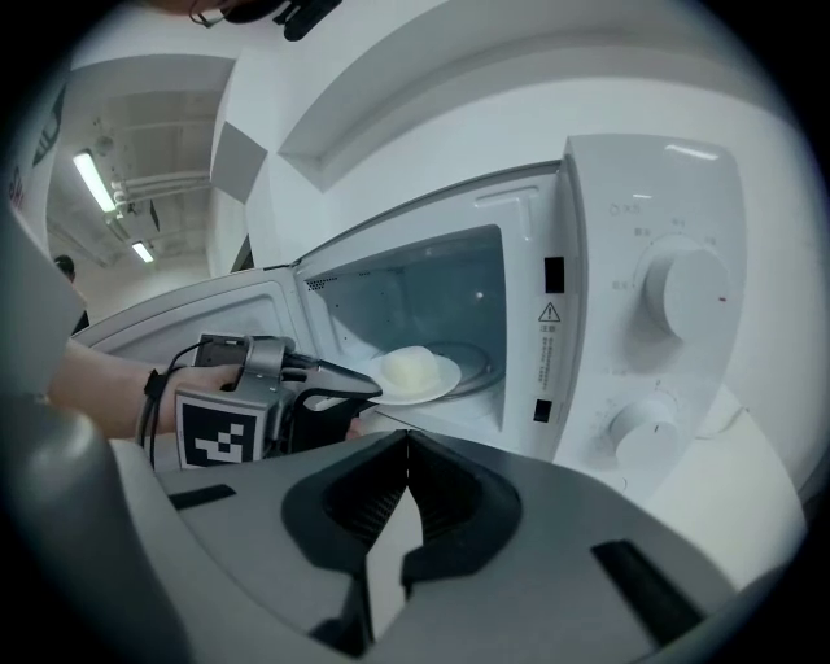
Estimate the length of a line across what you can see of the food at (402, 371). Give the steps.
True span ≈ 7.2 cm
Edges: (384, 376), (437, 363)
Span in pixels = √((437 − 384)² + (376 − 363)²) = 55 px
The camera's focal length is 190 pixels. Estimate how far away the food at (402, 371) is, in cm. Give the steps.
Depth = focal length × true span ÷ span in pixels = 190 × 7.2 ÷ 55 = 24.9 cm
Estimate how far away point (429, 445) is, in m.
0.088
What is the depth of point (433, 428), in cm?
21.5
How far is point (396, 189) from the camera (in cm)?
44.2
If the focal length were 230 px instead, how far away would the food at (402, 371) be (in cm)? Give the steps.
Depth = focal length × true span ÷ span in pixels = 230 × 7.2 ÷ 55 = 30.1 cm
